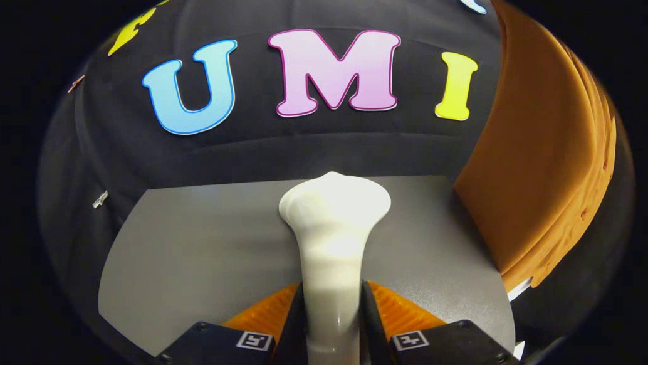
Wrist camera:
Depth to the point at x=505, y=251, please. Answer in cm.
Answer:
Approx. 13.5cm.
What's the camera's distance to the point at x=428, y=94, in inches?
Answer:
Approx. 20.9in.
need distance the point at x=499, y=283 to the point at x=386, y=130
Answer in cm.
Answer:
Approx. 57.0cm.
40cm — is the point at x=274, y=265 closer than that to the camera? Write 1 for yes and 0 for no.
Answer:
1
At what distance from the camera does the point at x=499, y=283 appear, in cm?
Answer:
Approx. 12.8cm.
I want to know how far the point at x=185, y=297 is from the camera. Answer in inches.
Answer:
Approx. 5.6in.
